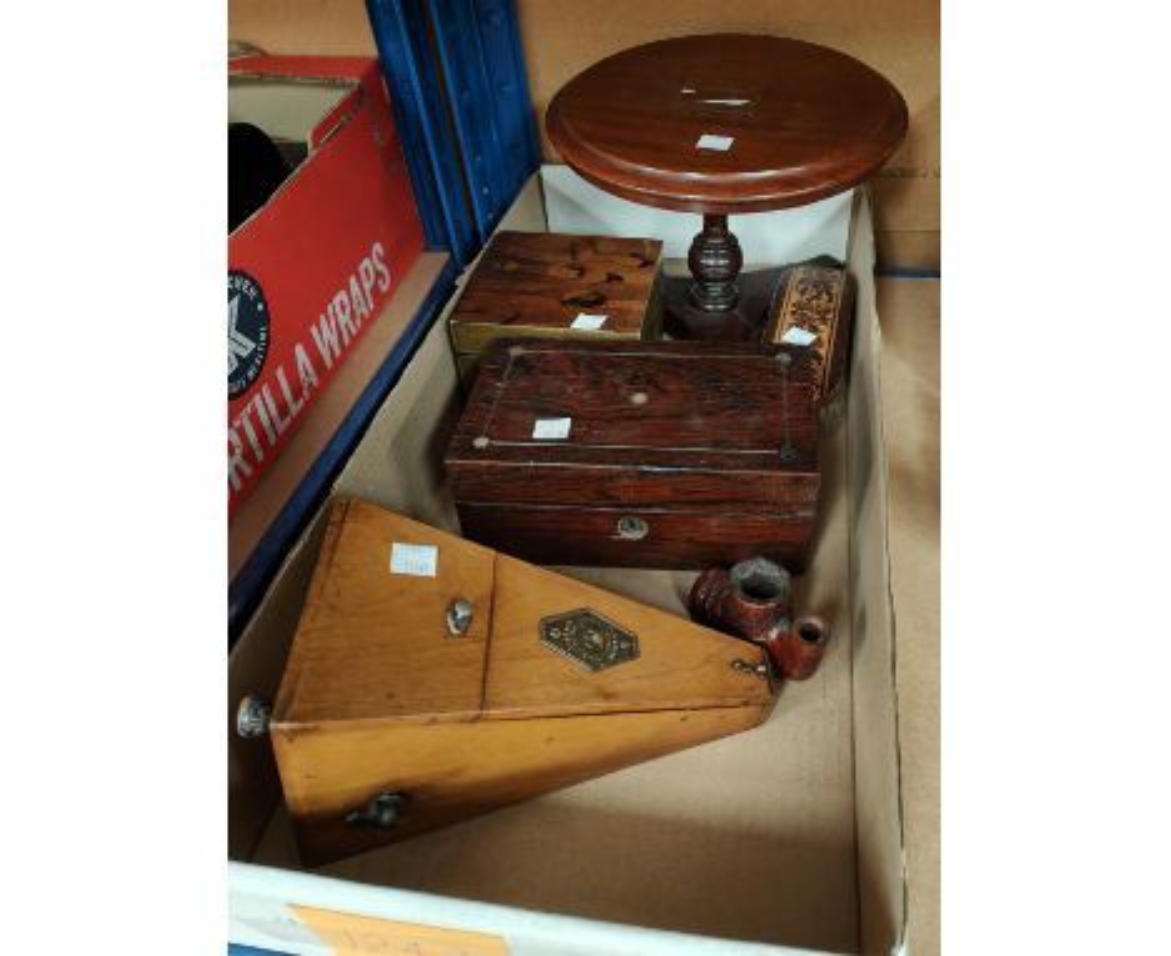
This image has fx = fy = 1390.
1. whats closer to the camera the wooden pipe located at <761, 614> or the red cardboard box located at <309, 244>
The wooden pipe
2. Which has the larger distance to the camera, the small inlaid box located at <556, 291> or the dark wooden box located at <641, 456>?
The small inlaid box
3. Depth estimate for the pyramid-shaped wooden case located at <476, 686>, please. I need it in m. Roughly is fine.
About 0.58 meters
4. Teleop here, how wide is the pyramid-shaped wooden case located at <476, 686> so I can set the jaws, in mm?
About 116 millimeters
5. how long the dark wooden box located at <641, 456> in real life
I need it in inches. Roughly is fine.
About 7 inches
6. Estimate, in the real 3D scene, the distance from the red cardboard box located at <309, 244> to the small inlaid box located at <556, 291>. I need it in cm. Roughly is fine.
About 14 centimeters
